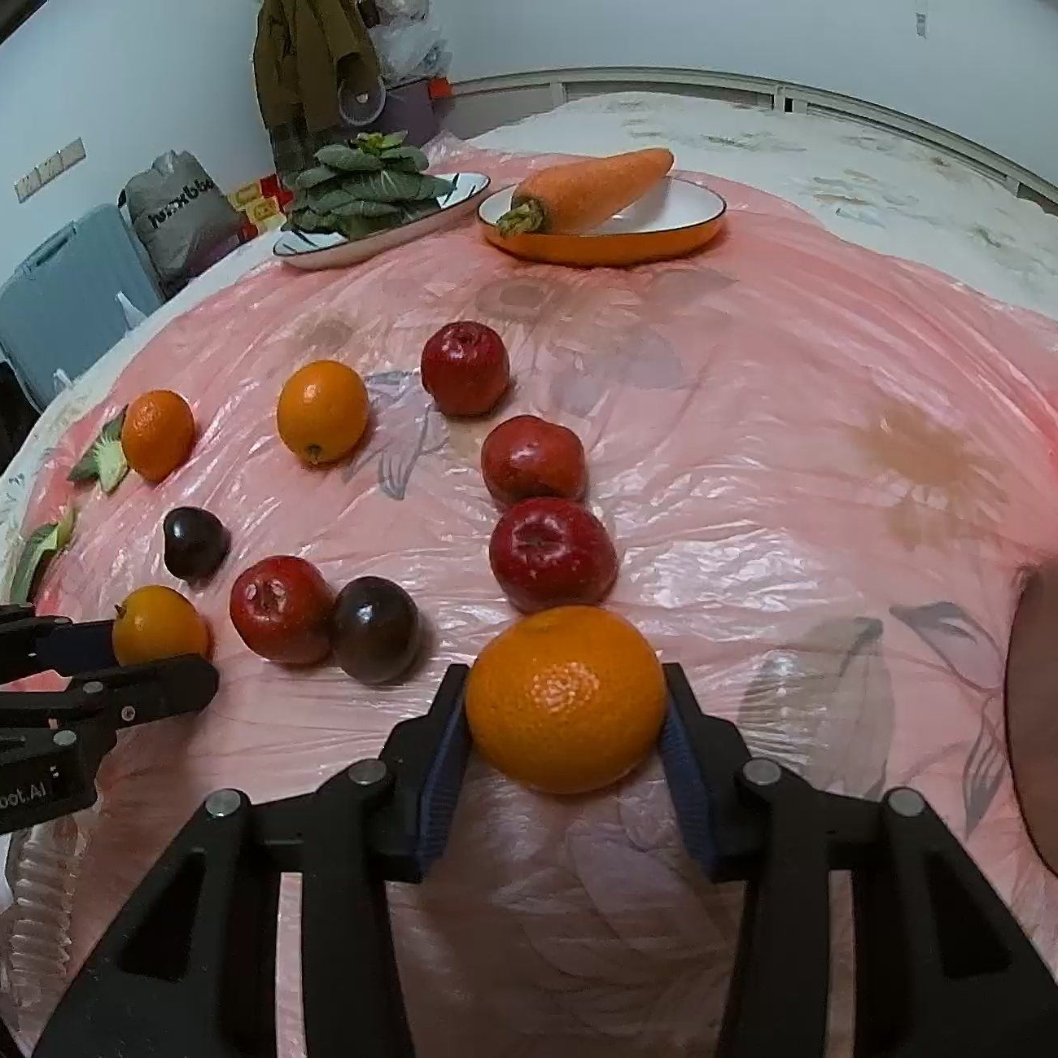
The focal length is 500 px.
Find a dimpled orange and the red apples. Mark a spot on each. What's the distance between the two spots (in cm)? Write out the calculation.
Dimpled orange: at (566, 698), depth: about 9.1 cm
Red apples: at (552, 554), depth: about 12.4 cm
Difference across the image: about 2.7 cm
Depth difference = 12.4 - 9.1 = 3.3 cm
Total distance = sqrt(difference across the image^2 + depth difference^2) = sqrt(2.7^2 + 3.3^2) = 4.3 cm
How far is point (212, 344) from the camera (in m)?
0.248
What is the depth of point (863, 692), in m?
0.111
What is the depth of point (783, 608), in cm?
12.7
